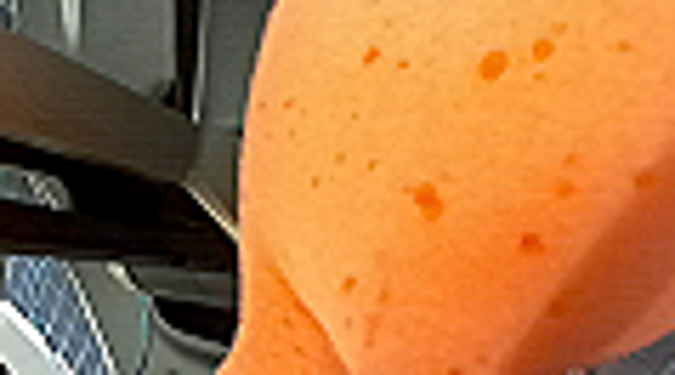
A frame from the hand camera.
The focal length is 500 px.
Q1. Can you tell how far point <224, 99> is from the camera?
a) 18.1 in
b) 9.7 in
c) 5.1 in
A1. a) 18.1 in

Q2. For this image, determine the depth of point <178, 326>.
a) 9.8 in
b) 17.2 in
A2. b) 17.2 in

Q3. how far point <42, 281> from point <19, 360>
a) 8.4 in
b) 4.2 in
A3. a) 8.4 in

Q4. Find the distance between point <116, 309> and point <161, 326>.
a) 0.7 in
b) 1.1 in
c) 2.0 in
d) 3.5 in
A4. d) 3.5 in

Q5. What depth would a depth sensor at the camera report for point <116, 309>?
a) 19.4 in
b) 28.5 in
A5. a) 19.4 in

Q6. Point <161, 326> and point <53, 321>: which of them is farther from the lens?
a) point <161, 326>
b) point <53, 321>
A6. b) point <53, 321>

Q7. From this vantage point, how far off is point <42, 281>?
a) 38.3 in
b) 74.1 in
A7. a) 38.3 in

